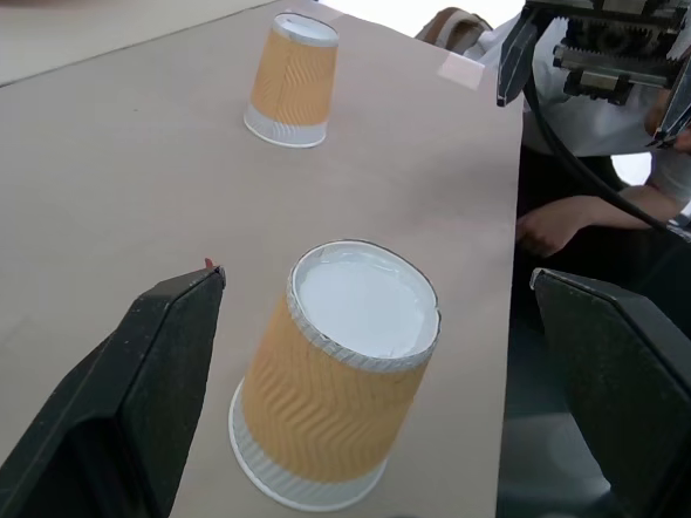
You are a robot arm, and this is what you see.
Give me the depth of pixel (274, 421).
164 millimeters
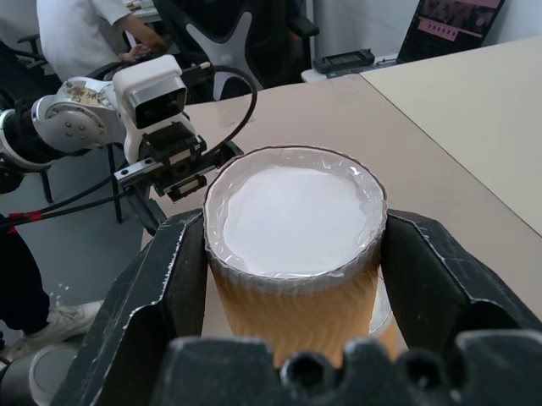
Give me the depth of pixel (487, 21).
806 millimeters
